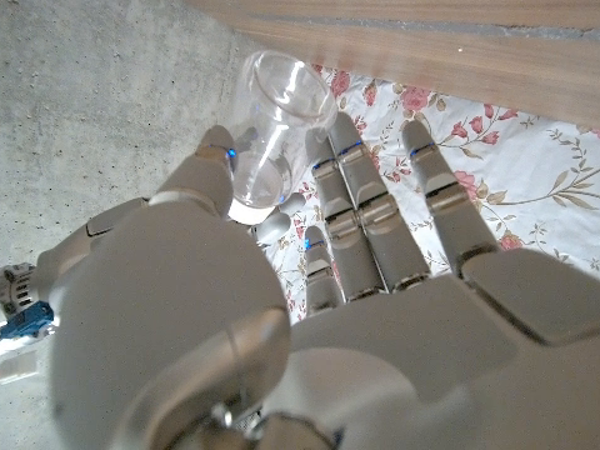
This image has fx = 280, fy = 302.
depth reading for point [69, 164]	61.6 cm
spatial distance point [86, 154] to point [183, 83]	25.7 cm
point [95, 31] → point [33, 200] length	34.0 cm
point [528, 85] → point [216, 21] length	64.8 cm
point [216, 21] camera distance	66.9 cm
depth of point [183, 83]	68.2 cm
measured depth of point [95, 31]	55.0 cm
